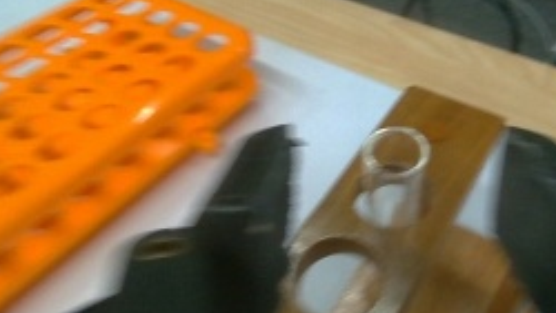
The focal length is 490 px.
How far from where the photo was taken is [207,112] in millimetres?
267

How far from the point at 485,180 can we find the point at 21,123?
0.729 ft

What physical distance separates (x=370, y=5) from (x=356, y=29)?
1198 mm

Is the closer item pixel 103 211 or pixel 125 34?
pixel 103 211

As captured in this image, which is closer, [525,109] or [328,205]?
[328,205]

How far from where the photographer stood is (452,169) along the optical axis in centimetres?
13.7

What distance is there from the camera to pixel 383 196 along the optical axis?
117 mm

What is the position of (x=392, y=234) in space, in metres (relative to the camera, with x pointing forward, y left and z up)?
(0.126, -0.030, -0.021)

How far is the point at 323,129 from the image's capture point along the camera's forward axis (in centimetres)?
27.4

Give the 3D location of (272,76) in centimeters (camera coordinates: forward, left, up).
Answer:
(31.1, 0.3, 5.1)

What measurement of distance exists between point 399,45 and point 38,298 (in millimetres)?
269

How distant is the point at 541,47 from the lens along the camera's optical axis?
1251 millimetres

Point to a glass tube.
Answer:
(392, 165)

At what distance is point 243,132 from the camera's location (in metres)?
0.282

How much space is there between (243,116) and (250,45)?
0.046 meters

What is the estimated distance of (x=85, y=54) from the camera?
271mm

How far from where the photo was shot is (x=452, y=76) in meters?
0.318

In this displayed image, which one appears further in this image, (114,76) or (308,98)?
(308,98)
